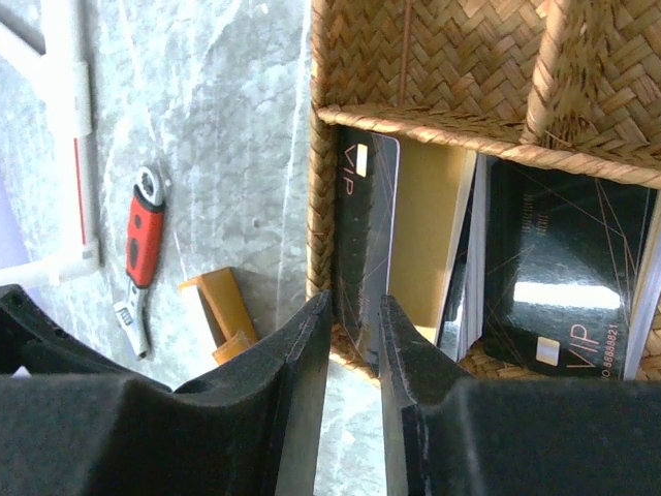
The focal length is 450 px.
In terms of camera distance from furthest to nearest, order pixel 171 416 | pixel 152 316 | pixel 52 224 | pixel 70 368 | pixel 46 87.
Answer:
pixel 52 224, pixel 152 316, pixel 46 87, pixel 70 368, pixel 171 416

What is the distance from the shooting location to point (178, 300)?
0.429m

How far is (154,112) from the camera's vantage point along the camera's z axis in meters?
0.364

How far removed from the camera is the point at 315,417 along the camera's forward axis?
108 mm

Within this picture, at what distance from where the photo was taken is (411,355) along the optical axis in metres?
0.089

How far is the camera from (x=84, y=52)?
16.26 inches

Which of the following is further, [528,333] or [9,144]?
[9,144]

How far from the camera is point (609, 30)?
0.468 feet

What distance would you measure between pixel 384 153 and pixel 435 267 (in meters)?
0.048

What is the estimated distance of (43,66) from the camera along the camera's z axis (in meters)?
0.419

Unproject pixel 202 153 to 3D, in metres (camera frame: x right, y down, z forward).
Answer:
(-0.091, -0.068, 0.333)

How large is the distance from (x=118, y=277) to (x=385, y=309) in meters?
0.462

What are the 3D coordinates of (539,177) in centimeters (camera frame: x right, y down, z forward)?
(7.7, -2.6, 15.8)

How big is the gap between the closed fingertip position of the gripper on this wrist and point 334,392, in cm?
17.4

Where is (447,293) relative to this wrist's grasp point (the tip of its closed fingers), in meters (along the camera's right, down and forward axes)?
(0.038, 0.000, 0.021)

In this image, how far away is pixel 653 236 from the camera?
0.465ft

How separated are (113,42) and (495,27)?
1.078 ft

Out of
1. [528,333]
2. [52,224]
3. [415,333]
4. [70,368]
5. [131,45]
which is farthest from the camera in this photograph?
[52,224]

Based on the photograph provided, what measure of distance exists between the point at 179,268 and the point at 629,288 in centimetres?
35.2

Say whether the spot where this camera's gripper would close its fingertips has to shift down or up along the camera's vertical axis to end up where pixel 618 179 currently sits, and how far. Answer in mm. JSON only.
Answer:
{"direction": "up", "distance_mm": 36}

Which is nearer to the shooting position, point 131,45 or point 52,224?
point 131,45

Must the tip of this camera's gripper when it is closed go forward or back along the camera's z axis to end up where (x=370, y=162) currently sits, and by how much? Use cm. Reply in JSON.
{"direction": "forward", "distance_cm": 2.6}

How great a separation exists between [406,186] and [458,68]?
6.0 cm

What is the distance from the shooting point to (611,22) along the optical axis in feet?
0.465

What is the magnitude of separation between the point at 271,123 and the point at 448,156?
148 mm

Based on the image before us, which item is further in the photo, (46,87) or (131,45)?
(46,87)

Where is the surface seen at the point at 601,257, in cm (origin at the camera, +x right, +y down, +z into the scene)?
(9.6, 0.4, 15.1)
